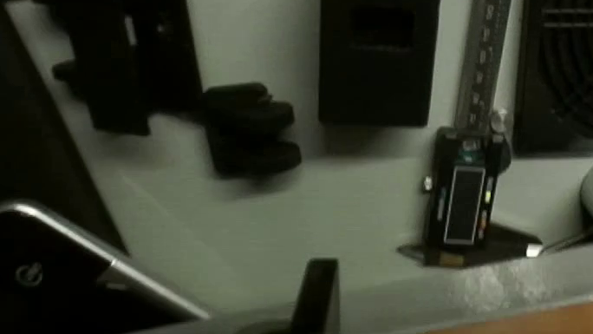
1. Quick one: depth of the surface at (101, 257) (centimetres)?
30
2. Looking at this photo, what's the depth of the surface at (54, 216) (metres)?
0.29
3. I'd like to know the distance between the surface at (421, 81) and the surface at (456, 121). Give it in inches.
2
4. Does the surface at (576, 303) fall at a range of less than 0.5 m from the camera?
Yes
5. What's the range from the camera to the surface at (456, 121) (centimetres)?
30
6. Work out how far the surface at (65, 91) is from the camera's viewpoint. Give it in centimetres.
31
